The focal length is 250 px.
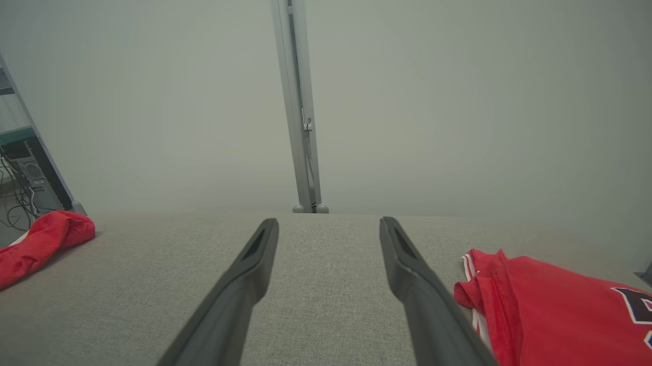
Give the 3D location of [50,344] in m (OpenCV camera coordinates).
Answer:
(-0.298, 0.154, 0.252)

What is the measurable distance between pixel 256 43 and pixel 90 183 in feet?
2.819

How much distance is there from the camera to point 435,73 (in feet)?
1.880

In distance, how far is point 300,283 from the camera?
1.011 feet

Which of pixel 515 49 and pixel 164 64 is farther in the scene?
pixel 164 64

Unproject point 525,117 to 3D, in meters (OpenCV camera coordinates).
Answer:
(0.464, -0.197, 0.568)

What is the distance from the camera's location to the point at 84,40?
0.685 meters

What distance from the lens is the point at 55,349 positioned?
24.7cm

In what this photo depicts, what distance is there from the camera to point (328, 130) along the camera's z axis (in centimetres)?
68.8

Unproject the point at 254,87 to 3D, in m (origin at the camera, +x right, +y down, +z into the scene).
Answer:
(-0.190, -0.307, 0.667)

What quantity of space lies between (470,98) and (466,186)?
22.3 centimetres

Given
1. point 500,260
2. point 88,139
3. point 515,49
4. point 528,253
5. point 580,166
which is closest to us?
point 500,260

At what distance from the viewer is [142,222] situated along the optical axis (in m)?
0.505

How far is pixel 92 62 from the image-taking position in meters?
0.712

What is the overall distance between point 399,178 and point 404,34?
344 millimetres

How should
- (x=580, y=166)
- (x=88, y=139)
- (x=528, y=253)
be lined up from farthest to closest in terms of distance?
1. (x=88, y=139)
2. (x=580, y=166)
3. (x=528, y=253)

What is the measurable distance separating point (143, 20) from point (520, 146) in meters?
1.014

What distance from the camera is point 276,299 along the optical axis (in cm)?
28.6

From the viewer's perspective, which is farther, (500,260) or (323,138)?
(323,138)

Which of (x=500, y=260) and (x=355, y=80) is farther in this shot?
(x=355, y=80)

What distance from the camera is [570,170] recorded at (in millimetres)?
590

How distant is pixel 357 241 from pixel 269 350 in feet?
0.653

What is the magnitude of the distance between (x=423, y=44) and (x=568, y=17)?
0.933ft
